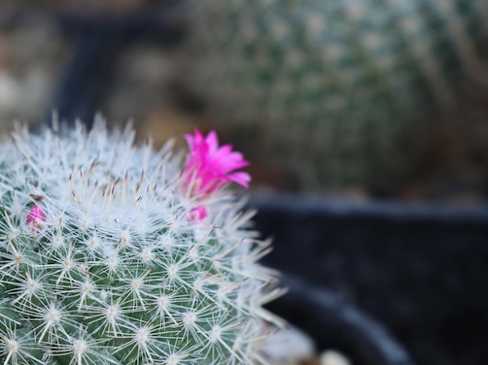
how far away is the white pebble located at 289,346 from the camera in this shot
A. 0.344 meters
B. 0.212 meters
B
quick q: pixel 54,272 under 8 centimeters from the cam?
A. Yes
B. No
B
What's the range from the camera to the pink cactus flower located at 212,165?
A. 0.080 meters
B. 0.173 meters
B
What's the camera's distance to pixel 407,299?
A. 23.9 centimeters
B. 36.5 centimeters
A
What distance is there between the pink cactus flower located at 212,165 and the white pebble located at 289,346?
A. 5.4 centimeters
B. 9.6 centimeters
A
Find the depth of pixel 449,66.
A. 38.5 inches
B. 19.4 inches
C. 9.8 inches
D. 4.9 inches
C
